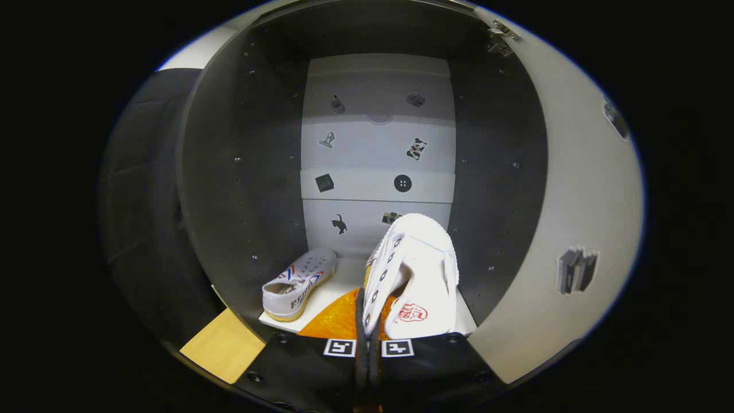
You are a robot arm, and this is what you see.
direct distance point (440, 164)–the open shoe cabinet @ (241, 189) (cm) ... 37.3
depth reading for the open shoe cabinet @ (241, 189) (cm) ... 20.7
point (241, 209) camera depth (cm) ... 21.0
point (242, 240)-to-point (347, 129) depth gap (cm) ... 15.2
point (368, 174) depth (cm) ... 39.1
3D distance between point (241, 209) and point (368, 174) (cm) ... 26.3
